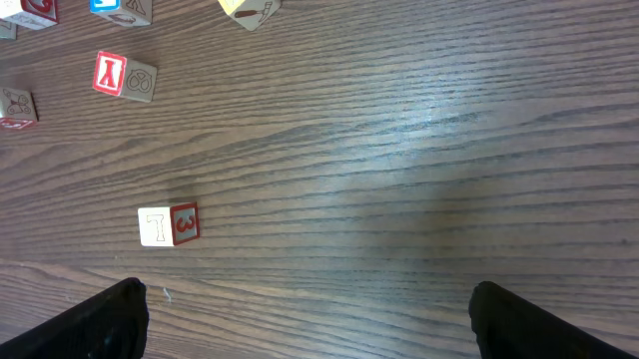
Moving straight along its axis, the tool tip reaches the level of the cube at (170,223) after 127mm.
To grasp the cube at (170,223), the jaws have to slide left.
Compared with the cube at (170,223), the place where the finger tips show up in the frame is lower.
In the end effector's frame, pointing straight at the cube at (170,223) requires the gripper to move down.
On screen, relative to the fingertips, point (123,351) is lower.
